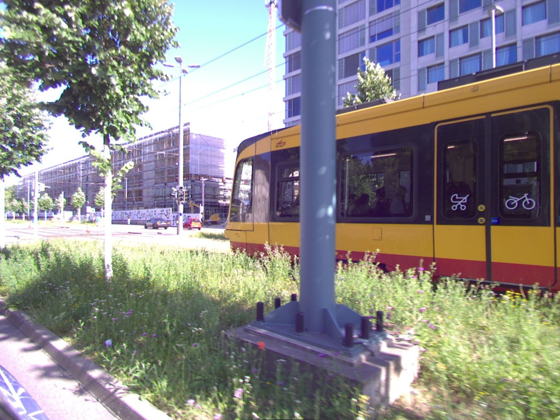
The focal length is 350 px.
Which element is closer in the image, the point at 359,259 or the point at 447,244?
the point at 447,244

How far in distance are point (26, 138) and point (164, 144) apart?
6959 cm

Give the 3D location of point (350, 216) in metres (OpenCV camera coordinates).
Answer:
(1.32, 0.11, 6.53)

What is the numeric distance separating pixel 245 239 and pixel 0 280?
4.79m

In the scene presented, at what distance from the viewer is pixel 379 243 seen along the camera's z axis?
609cm

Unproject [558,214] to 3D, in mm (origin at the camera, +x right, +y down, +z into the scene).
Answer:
(3598, 58, 4473)

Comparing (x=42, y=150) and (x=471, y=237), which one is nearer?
(x=471, y=237)

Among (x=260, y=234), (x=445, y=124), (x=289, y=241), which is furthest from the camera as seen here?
(x=260, y=234)

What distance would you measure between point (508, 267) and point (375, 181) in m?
2.37

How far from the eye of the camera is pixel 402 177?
625cm

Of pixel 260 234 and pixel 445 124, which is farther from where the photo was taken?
pixel 260 234

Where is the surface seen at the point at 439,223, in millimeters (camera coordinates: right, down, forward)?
(2459, 207, 5343)

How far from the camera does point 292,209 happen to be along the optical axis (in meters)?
7.46

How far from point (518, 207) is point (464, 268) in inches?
43.8

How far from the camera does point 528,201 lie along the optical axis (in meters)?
4.95

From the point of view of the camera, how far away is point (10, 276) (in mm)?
5986

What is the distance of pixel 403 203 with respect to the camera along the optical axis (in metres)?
6.30

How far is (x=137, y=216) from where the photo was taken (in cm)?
7105

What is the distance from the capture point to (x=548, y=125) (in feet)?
14.8

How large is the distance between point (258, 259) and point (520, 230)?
5090mm

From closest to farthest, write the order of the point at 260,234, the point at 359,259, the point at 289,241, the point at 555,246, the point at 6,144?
the point at 555,246 < the point at 359,259 < the point at 289,241 < the point at 260,234 < the point at 6,144

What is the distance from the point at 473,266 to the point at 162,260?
671 centimetres

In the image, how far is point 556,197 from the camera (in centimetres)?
482
